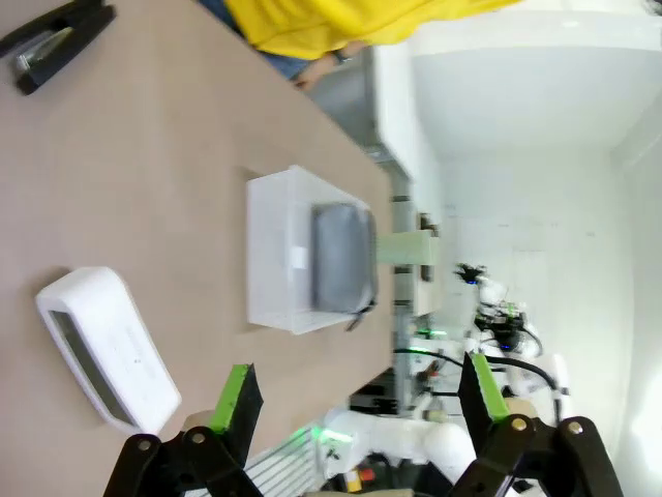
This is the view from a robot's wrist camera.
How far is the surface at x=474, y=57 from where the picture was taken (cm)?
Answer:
192.7 cm from the camera.
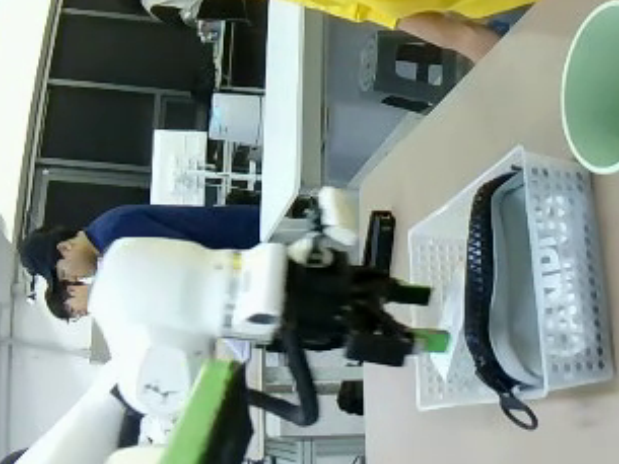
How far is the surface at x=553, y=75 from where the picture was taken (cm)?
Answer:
68.0 cm from the camera.
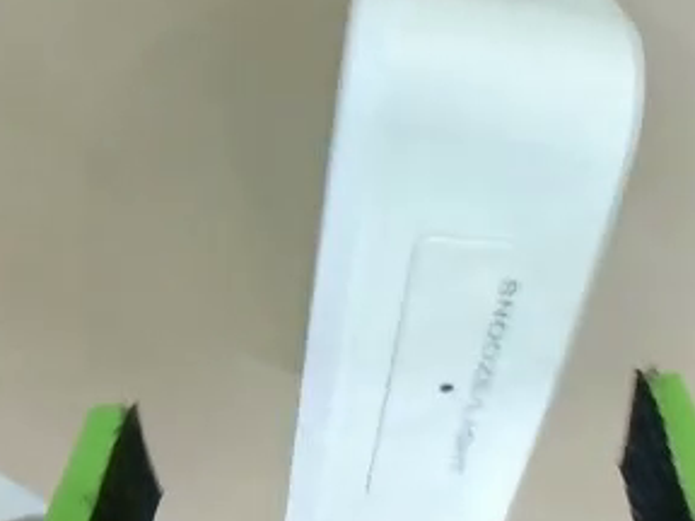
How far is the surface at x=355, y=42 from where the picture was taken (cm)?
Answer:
13.0 cm from the camera.
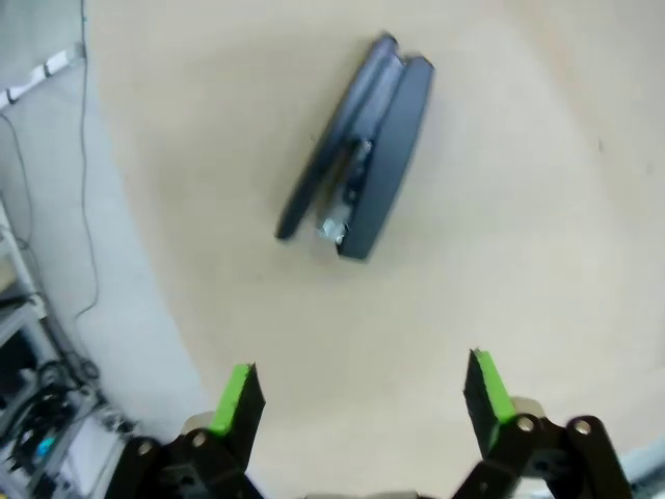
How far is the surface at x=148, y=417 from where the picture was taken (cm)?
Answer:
156.7 cm from the camera.
